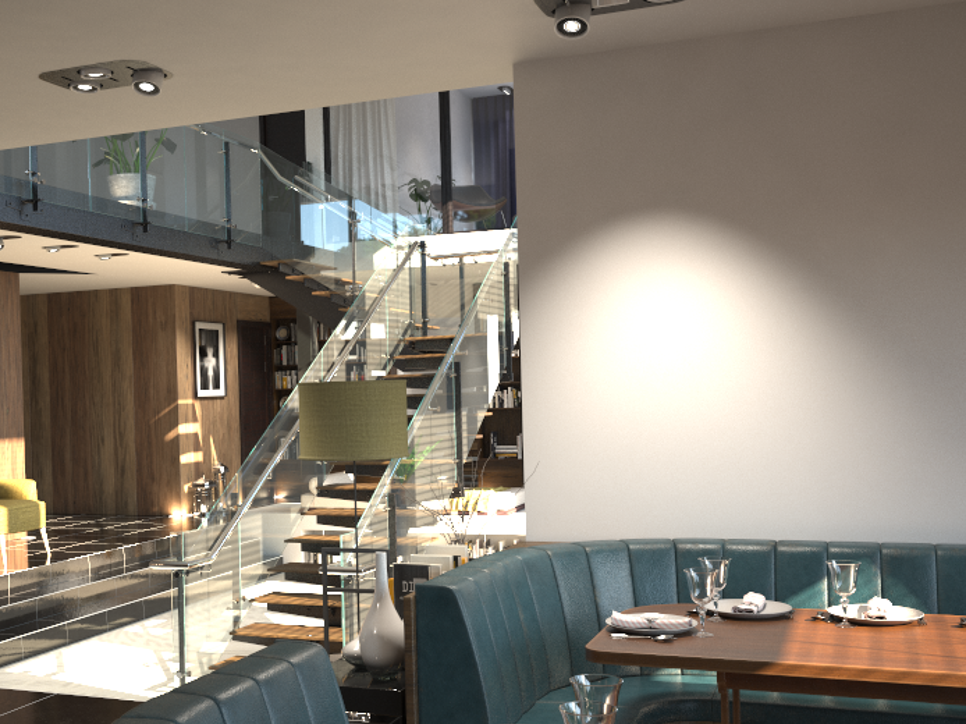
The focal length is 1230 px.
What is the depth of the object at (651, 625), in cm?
371.1
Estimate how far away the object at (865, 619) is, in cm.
378.9
